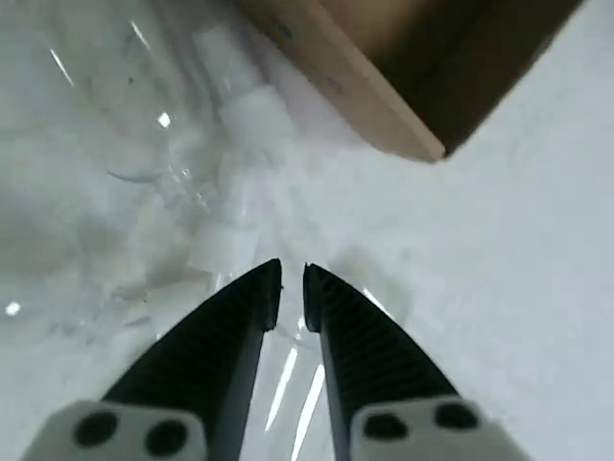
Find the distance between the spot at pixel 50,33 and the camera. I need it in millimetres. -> About 144 millimetres.
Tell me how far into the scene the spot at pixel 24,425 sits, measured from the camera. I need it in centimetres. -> About 17.4 centimetres.
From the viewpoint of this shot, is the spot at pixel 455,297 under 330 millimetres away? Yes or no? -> yes
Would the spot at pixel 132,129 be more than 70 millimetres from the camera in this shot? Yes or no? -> yes
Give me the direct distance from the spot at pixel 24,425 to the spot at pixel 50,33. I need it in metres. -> I get 0.150 metres.
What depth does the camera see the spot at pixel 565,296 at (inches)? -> 8.3 inches.
